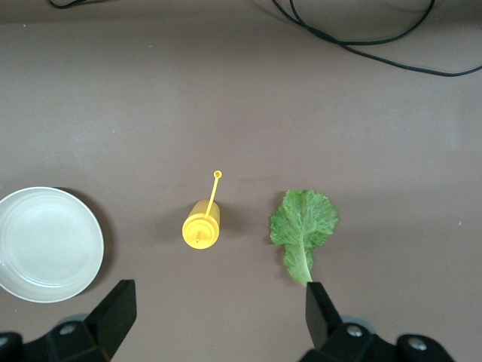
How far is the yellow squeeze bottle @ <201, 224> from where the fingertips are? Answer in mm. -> About 208 millimeters.
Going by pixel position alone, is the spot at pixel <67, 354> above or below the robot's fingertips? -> In the frame, the spot at pixel <67, 354> is below the robot's fingertips.
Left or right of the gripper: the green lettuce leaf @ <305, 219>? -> From what I can see, right.
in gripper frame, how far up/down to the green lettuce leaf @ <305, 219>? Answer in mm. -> The gripper should go 44 millimeters down.
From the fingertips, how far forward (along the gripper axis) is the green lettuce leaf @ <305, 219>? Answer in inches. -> About 13.4 inches.
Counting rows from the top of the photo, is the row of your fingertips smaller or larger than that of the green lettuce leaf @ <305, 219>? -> The row number is larger for the fingertips.
